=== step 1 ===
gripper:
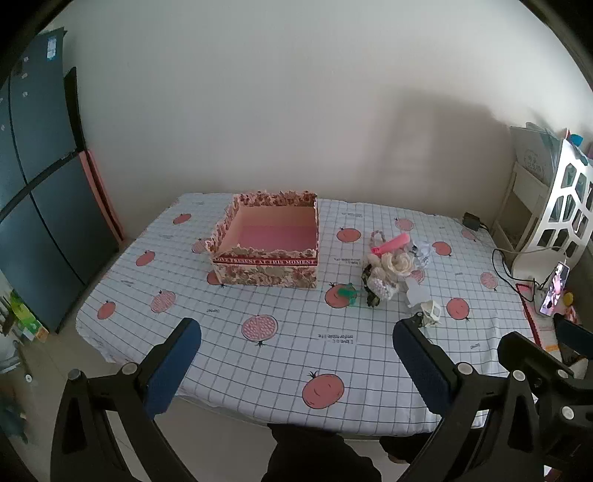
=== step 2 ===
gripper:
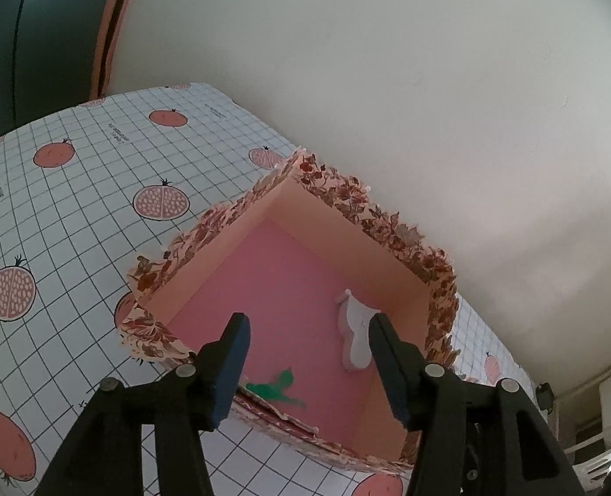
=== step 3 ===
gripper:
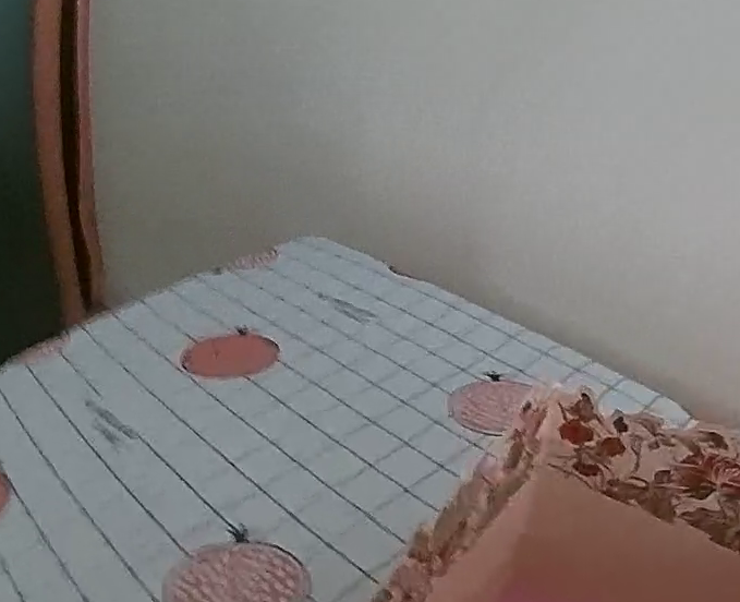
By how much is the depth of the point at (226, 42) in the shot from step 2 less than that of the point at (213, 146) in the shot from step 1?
281 millimetres

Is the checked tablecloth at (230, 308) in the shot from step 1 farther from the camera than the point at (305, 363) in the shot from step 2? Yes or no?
yes

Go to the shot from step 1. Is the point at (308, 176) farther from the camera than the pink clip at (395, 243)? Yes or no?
yes

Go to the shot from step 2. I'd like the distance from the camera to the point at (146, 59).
694 millimetres

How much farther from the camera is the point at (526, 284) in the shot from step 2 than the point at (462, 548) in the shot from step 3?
221 millimetres

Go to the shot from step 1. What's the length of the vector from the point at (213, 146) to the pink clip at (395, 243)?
770 millimetres

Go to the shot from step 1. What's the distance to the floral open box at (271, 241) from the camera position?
622 millimetres

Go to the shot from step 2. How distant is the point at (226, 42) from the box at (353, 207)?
603 millimetres

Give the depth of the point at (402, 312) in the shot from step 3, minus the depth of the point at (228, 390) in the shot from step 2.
470 millimetres

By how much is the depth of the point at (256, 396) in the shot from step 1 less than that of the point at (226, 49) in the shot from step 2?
211 millimetres

